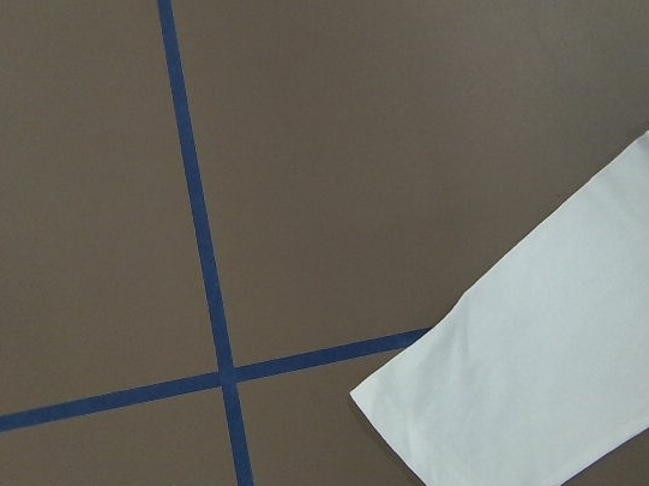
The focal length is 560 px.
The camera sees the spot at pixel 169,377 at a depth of 36 centimetres.
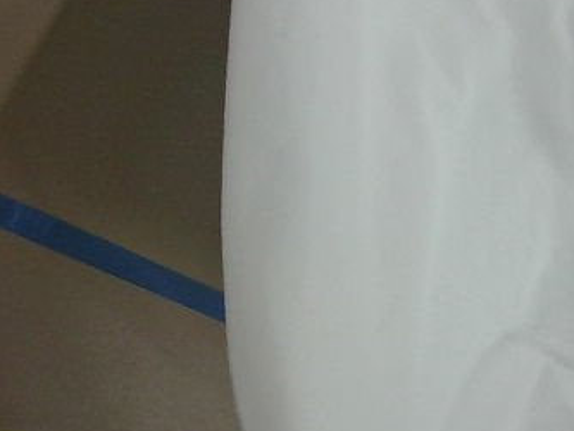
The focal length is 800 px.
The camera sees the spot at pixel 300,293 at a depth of 21 centimetres.
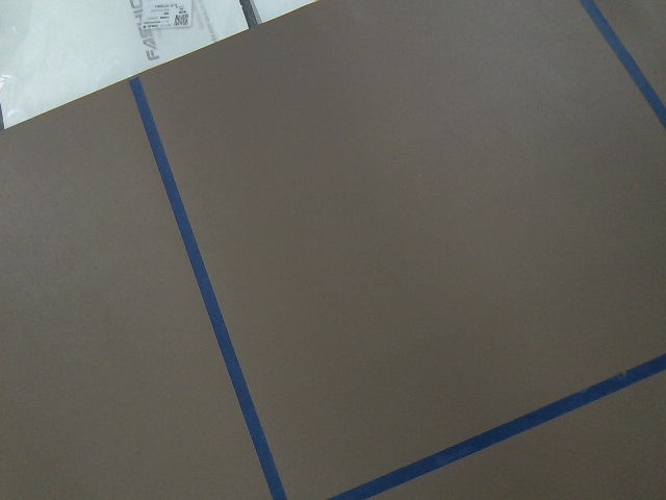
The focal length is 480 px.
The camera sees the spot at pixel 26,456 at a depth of 37 centimetres.
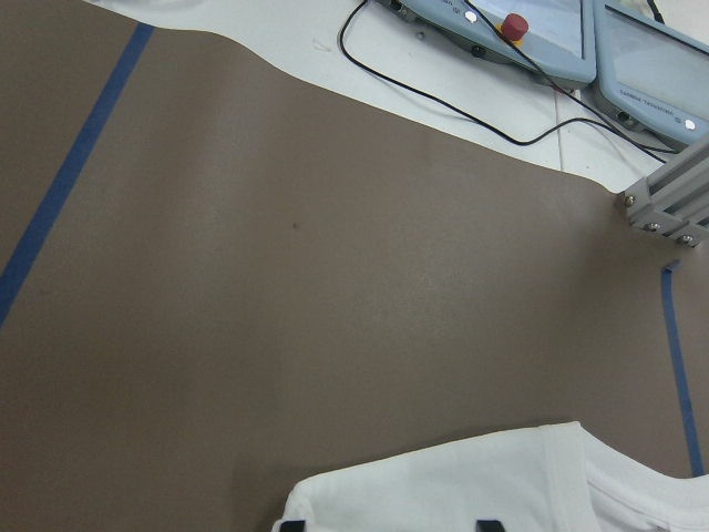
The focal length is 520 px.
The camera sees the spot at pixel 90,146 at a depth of 28 centimetres.
